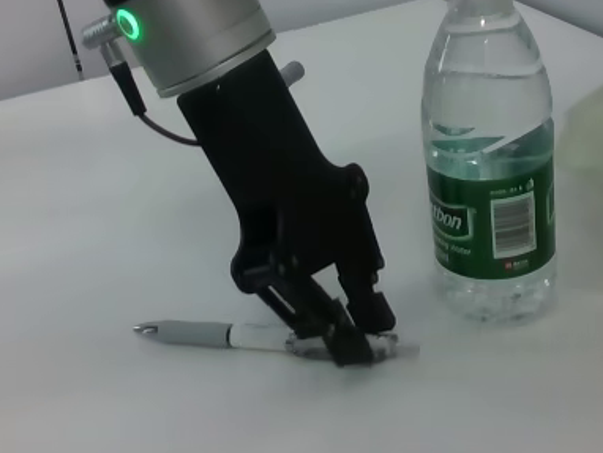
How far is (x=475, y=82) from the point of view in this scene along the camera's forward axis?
16.14 inches

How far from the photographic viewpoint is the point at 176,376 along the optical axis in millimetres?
473

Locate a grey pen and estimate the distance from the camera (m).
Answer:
(209, 335), 0.491 m

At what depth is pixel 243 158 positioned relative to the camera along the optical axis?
388mm

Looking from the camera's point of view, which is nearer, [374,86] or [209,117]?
[209,117]

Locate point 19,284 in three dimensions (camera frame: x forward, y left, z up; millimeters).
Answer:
(576, 167, -34)

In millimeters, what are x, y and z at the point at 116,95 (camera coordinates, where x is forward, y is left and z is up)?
(837, 161, 114)

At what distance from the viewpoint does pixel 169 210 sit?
0.630 metres

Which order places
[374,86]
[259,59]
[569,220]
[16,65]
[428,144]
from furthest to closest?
[16,65]
[374,86]
[569,220]
[428,144]
[259,59]

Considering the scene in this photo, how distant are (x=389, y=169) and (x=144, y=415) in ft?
0.852

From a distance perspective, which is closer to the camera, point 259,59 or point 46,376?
point 259,59

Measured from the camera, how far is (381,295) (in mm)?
450

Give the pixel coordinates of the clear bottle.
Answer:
[488, 138]

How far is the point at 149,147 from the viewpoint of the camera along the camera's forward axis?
2.391 ft

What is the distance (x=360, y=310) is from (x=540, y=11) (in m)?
0.523

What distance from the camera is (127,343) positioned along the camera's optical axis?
0.504 meters

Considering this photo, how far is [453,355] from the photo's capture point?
17.84 inches

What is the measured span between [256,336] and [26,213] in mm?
243

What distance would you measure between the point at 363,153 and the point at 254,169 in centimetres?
28.0
